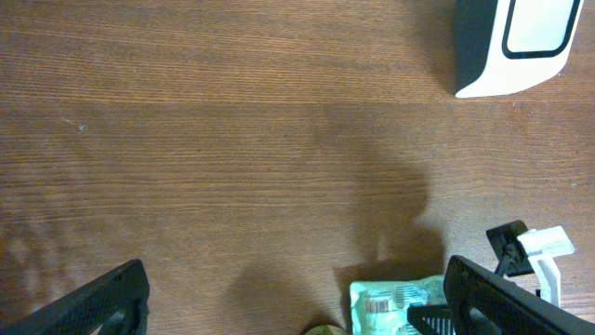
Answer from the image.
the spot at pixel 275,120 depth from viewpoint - 30.7 centimetres
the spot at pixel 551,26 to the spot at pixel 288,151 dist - 26.9 centimetres
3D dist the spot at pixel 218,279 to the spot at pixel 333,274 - 11.9 centimetres
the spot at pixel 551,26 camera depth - 27.3 centimetres
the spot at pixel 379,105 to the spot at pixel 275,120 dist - 11.4 centimetres
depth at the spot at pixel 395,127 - 33.0 centimetres
